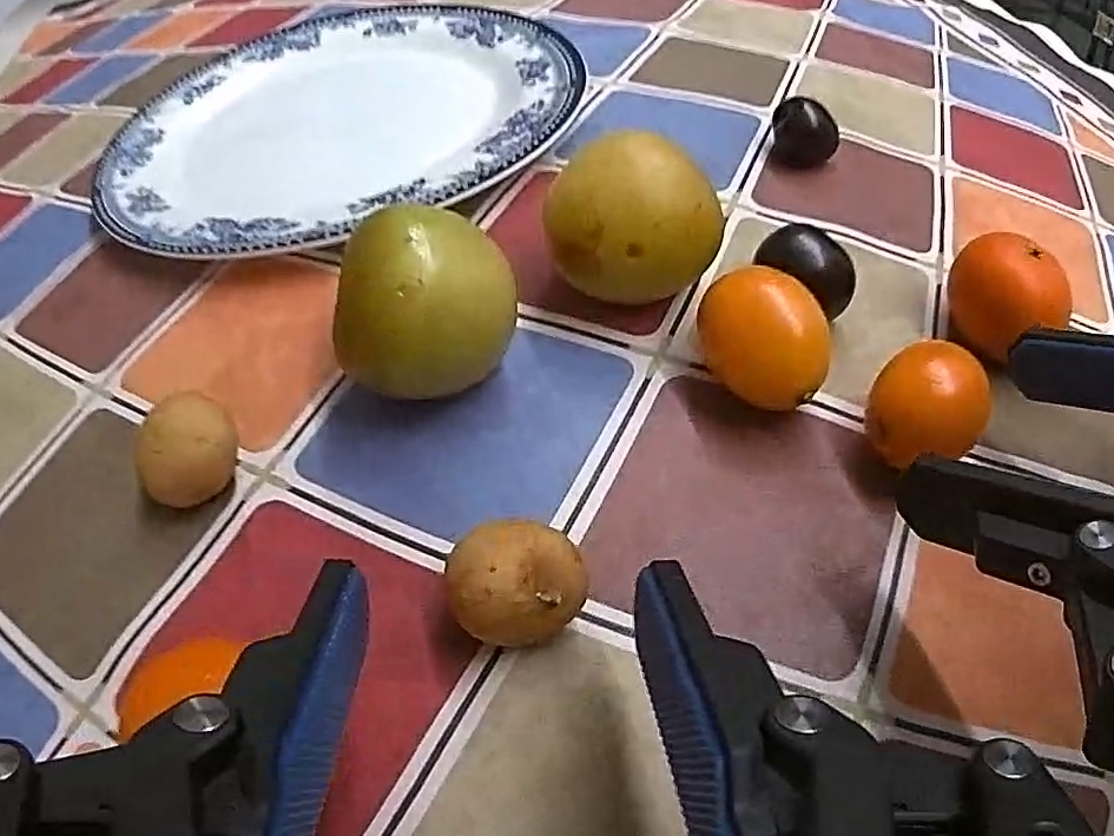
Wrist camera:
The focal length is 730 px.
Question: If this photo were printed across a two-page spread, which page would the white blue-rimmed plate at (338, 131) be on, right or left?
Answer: left

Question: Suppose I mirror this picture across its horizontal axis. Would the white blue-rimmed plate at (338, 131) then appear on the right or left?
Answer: left

